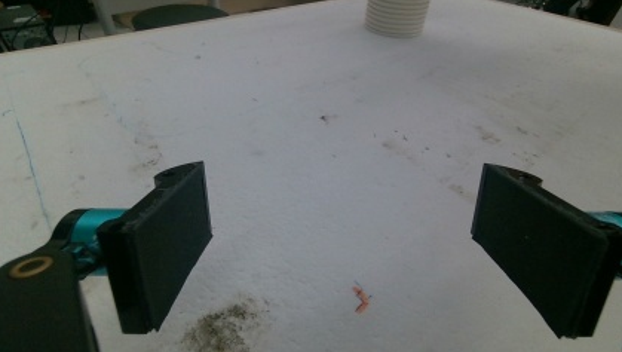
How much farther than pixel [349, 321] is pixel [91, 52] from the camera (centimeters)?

18.1

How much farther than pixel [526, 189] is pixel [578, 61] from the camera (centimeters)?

27.7

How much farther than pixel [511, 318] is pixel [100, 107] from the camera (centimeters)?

10.4

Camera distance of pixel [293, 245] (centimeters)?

15.0

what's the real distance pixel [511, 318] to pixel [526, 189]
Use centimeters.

7.8

